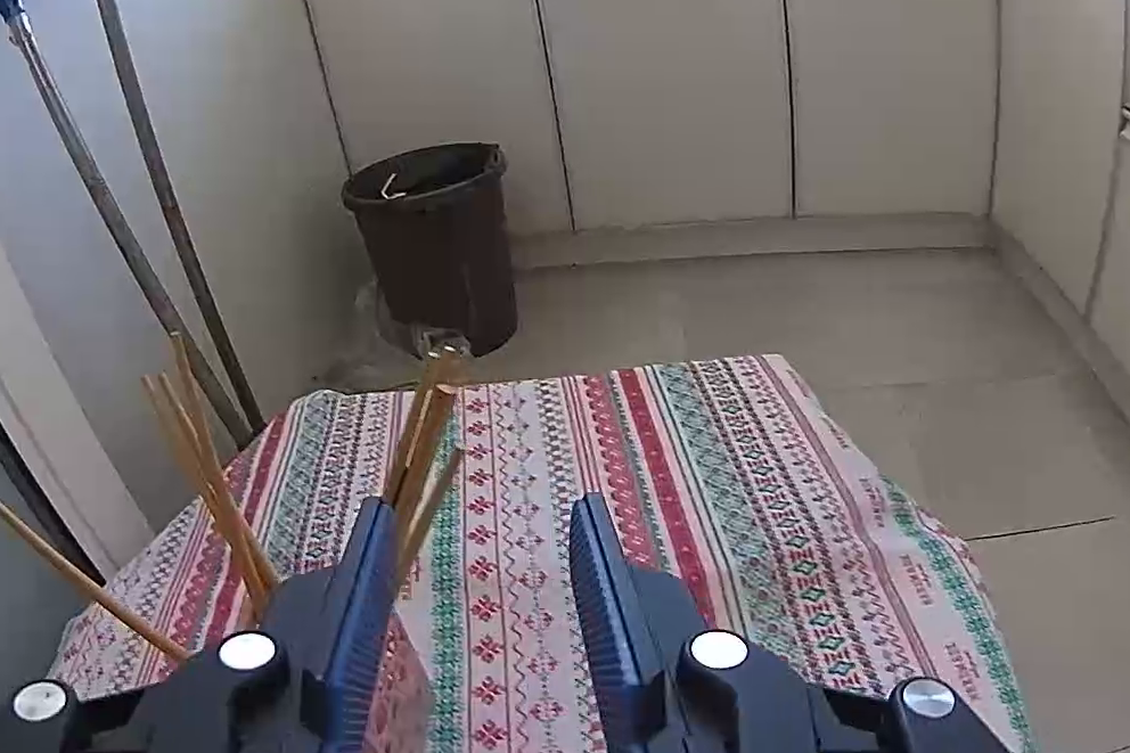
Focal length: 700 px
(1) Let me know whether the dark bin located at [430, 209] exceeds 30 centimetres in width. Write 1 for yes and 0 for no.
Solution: 0
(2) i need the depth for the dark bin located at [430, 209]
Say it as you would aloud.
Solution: ninety-eight centimetres
